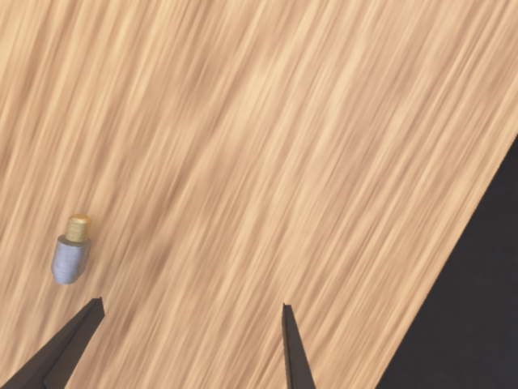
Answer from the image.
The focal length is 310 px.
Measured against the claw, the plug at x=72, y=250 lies left.
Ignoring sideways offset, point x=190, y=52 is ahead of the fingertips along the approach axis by 8.1 cm.
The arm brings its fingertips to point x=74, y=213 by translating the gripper 7.8 cm left, 1.5 cm up and 5.9 cm forward.
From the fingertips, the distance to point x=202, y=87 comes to 11.3 cm.
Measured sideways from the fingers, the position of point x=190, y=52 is 1.0 cm left.
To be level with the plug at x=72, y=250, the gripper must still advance 4.0 cm.
